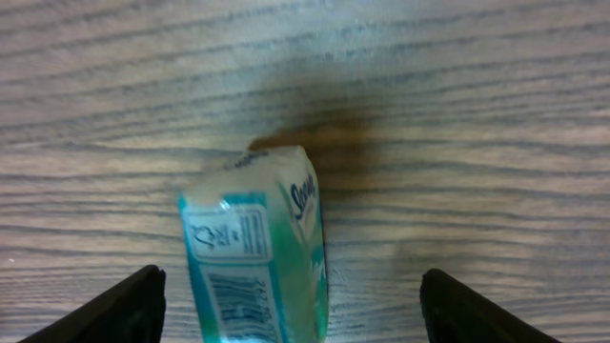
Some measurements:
Question: What distance is the teal packet from the robot's fingertips, in mm? Digits only.
Answer: 41

